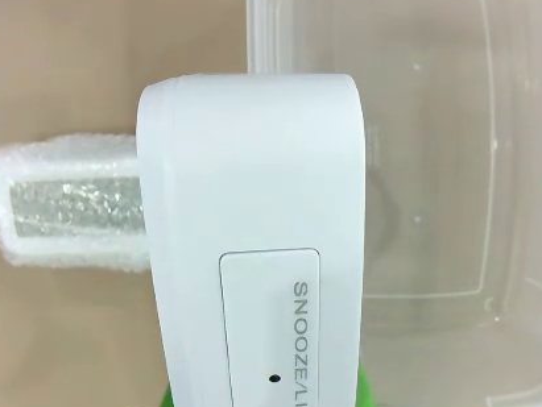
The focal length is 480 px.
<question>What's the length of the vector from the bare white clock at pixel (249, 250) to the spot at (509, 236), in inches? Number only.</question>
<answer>12.3</answer>
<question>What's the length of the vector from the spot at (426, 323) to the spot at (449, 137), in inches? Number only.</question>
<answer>5.8</answer>
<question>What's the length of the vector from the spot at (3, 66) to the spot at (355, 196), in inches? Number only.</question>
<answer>15.1</answer>
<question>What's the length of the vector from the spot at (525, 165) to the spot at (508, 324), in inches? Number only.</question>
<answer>4.9</answer>
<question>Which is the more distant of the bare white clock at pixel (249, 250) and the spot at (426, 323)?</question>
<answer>spot at (426, 323)</answer>
